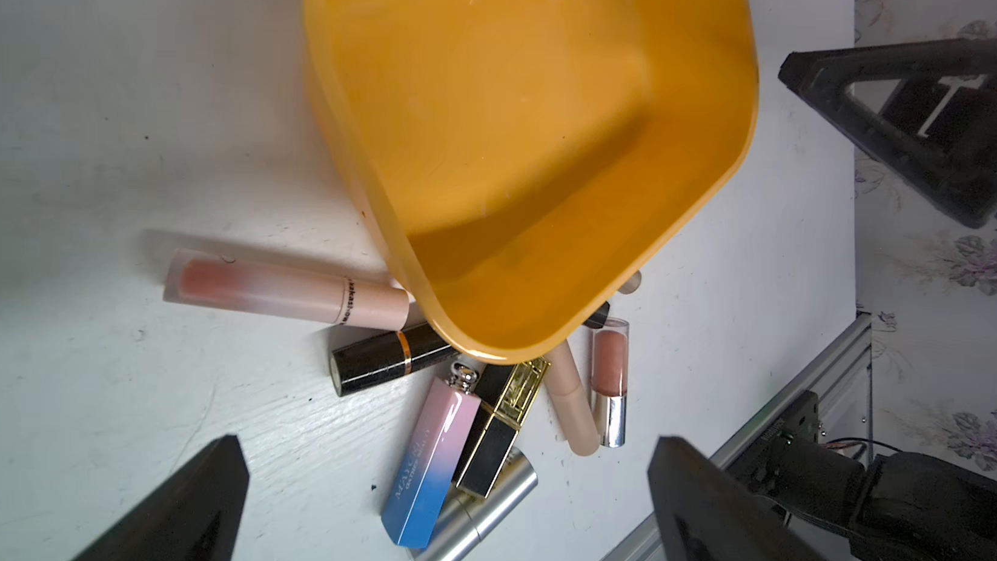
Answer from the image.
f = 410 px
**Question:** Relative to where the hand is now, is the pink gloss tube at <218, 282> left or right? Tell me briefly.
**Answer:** Looks like left.

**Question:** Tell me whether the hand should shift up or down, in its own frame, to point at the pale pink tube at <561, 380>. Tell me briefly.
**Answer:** You'd move down.

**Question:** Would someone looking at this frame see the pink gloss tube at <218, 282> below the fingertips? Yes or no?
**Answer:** No.

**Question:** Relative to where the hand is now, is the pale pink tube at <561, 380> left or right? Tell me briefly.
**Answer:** Looks like right.

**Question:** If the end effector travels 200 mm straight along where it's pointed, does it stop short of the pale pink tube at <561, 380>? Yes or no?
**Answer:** No.

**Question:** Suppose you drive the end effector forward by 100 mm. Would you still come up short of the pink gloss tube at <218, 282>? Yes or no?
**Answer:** No.

